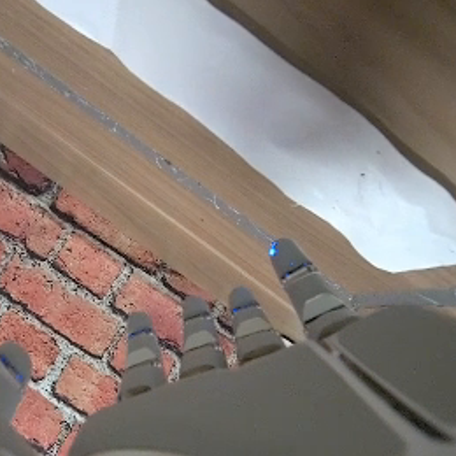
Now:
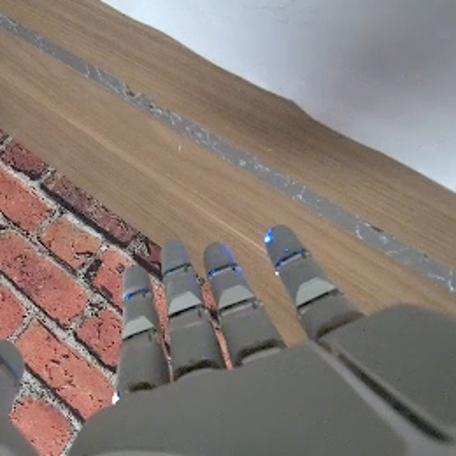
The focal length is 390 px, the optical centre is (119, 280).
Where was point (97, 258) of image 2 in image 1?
out of view
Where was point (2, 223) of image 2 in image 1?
out of view
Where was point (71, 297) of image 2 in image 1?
out of view
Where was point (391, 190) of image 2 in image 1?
[171, 136]
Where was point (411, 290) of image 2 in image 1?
[197, 207]
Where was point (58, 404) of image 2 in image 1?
out of view
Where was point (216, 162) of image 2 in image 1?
[47, 89]
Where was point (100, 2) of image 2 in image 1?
out of view
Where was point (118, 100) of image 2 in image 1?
out of view
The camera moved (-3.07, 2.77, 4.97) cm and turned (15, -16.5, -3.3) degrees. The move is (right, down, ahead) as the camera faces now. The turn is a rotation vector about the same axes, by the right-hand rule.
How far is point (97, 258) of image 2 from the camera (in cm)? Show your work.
Same point in image 1: out of view, so can't triangulate
Depth by eye ~ 56.7 cm
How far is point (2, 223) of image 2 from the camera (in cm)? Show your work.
Same point in image 1: out of view, so can't triangulate
Depth by eye ~ 61.3 cm
